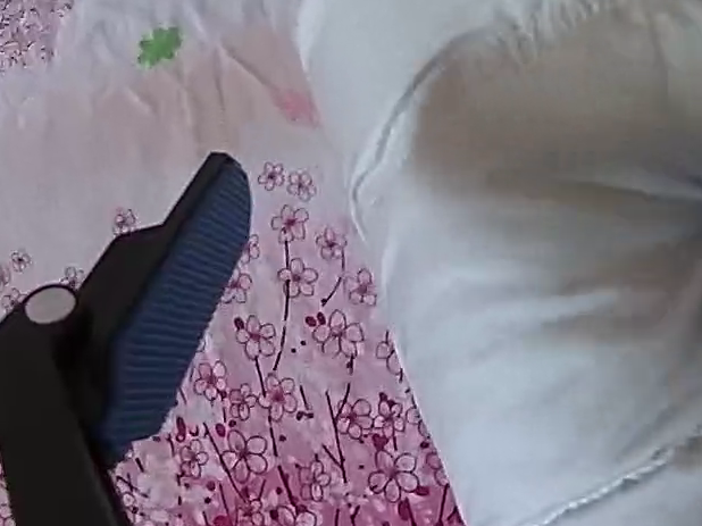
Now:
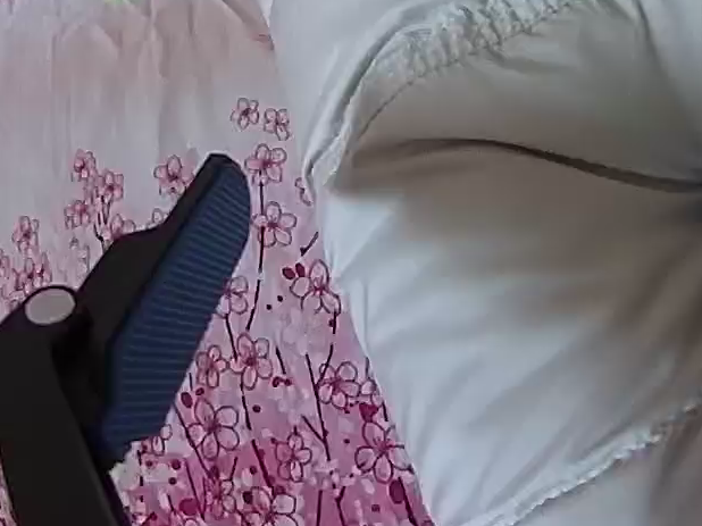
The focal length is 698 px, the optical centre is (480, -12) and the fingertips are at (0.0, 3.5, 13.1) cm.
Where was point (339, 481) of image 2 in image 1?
[353, 501]
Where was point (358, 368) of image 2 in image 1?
[372, 404]
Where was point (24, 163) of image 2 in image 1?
[67, 217]
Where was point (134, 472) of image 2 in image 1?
[173, 492]
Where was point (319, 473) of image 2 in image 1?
[337, 494]
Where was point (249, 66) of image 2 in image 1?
[274, 131]
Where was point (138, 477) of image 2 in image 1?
[176, 497]
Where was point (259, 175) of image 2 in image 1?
[284, 233]
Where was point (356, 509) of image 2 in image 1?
[368, 525]
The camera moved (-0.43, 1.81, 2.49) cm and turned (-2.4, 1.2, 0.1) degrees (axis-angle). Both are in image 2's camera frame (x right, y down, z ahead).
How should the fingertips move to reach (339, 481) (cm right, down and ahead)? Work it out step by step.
In image 1: (353, 501)
Lens distortion: too large to triangulate
Depth ≈ 14.4 cm
Right of the camera ≈ -3.6 cm
Down from the camera ≈ 12.7 cm
Offset = (right, down, depth) − fingertips = (-3.6, 12.7, 14.4) − (0.0, 3.5, 13.1) = (-3.6, 9.2, 1.3) cm
Between the fingers? no
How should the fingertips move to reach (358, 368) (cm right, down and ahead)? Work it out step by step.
In image 1: (372, 404)
Lens distortion: too large to triangulate
Depth ≈ 16.8 cm
Right of the camera ≈ -3.3 cm
Down from the camera ≈ 10.4 cm
Offset = (right, down, depth) − fingertips = (-3.3, 10.4, 16.8) − (0.0, 3.5, 13.1) = (-3.3, 6.9, 3.7) cm
Between the fingers? no
